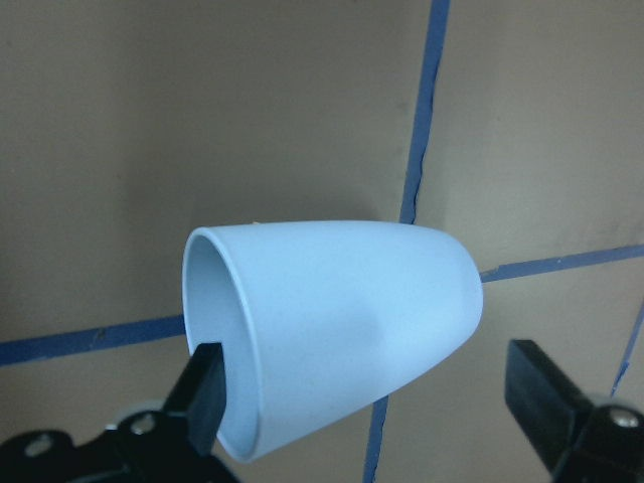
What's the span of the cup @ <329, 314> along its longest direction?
~0.113m.
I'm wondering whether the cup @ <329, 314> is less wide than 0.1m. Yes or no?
Yes.
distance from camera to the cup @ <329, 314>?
~0.142m.
